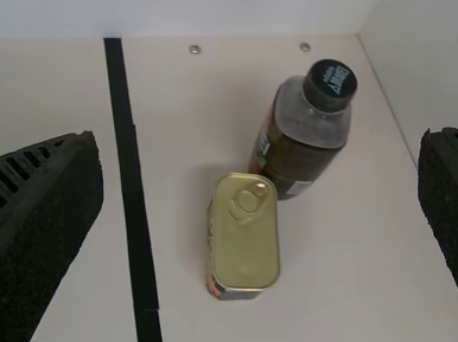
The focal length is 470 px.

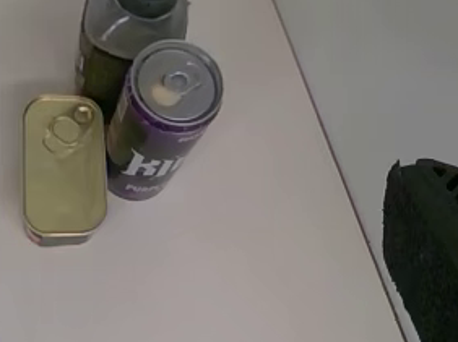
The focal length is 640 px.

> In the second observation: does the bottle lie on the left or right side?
Left.
